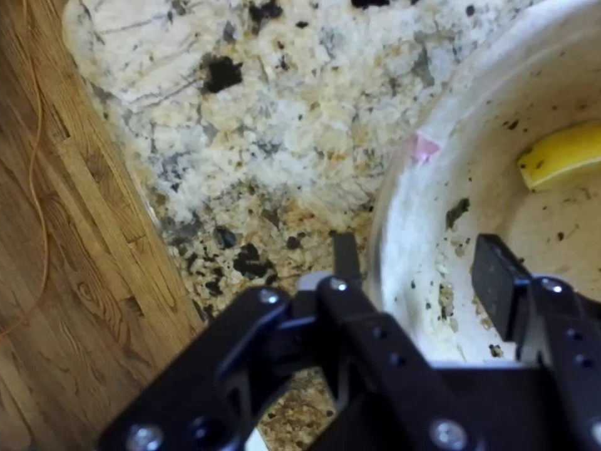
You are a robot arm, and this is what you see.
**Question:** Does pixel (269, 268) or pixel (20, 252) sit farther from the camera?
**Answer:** Pixel (20, 252).

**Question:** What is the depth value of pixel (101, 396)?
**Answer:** 1.45 meters.

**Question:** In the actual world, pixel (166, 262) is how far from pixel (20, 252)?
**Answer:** 0.45 meters.

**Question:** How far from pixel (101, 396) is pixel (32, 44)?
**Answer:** 1.02 meters.

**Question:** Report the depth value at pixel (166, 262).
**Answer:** 1.31 meters.

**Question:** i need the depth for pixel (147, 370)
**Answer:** 1.40 meters.

